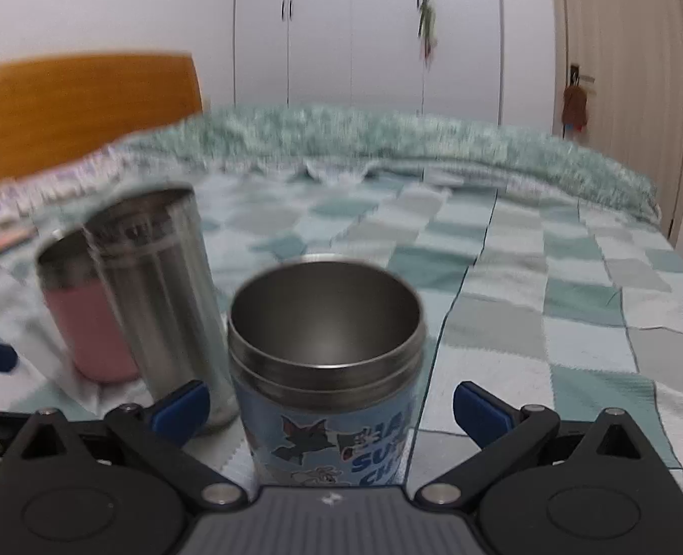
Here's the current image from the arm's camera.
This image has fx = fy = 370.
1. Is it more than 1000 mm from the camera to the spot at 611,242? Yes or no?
No
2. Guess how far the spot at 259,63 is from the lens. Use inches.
The spot at 259,63 appears at a camera distance of 84.6 in.
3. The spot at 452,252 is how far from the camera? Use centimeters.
Along the camera's viewing axis, the spot at 452,252 is 48.5 cm out.
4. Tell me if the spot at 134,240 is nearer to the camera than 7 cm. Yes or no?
No
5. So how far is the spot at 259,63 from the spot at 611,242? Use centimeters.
Going straight from the spot at 259,63 to the spot at 611,242 covers 234.8 cm.
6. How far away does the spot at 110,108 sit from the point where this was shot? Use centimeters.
The camera sees the spot at 110,108 at a depth of 138.1 cm.
